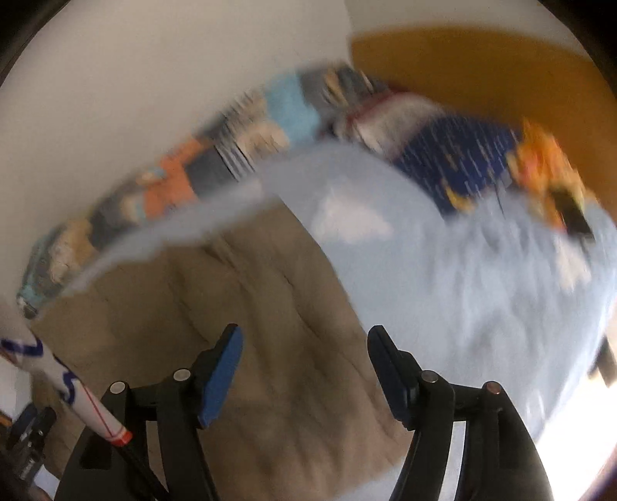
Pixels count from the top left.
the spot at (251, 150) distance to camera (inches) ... 23.2
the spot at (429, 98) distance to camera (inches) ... 23.4
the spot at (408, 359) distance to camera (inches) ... 3.1
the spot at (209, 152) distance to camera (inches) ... 24.1
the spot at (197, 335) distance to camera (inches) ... 6.7
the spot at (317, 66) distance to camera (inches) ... 20.9
